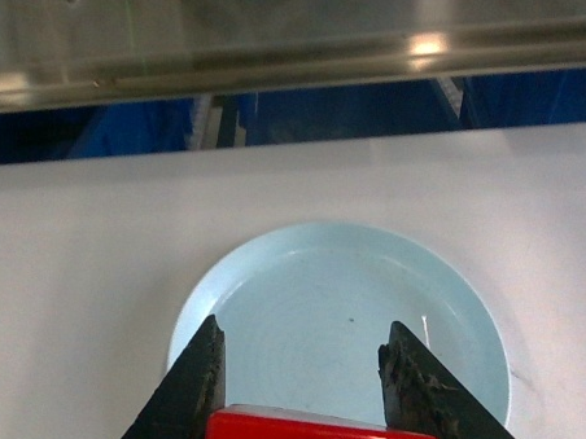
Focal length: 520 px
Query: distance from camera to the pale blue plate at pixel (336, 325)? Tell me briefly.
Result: Roughly 12.5 inches from the viewpoint.
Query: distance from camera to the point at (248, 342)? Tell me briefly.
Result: Roughly 12.3 inches from the viewpoint.
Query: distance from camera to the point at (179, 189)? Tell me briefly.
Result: Roughly 15.9 inches from the viewpoint.
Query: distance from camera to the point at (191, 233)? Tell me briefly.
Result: Roughly 14.7 inches from the viewpoint.
